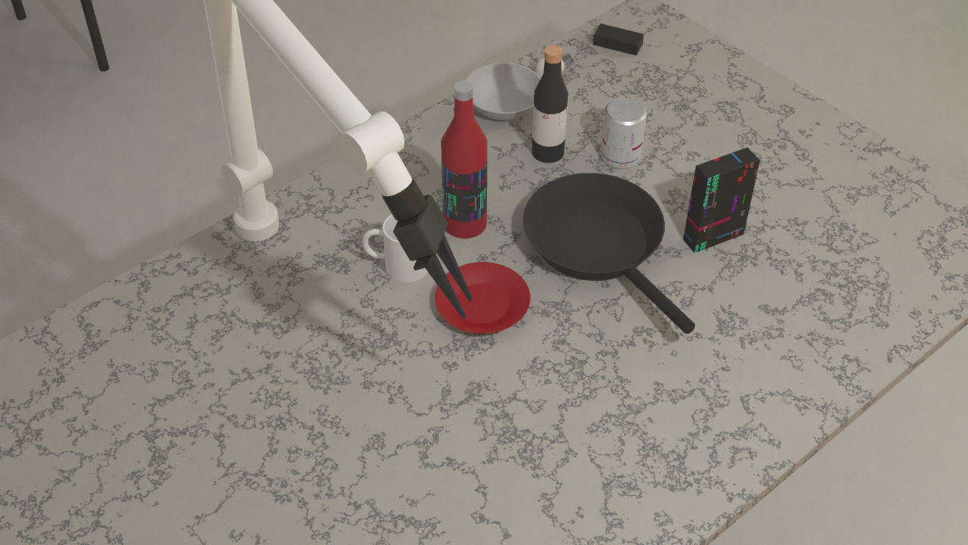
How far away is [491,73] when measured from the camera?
2412 millimetres

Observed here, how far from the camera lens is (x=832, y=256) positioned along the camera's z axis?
2.131 m

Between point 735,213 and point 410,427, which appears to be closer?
point 410,427

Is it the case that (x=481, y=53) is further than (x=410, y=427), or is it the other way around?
(x=481, y=53)

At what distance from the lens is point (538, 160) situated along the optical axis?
2290 millimetres

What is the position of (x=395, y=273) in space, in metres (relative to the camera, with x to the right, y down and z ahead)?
(-0.147, 0.002, 2.078)

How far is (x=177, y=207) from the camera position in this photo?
317.8 centimetres

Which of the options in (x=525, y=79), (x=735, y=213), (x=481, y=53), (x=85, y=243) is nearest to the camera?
(x=735, y=213)

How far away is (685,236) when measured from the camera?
214.3 cm

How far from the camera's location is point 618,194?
7.221ft

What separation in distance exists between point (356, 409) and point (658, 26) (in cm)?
111.6

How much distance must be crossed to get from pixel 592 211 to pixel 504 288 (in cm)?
24.0

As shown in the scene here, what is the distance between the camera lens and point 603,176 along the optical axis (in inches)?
86.67

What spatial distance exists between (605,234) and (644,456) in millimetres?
455

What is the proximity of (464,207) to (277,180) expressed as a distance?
1.258 metres

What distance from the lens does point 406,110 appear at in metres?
3.438

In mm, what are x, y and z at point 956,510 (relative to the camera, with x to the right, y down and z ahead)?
(971, 489, 2583)
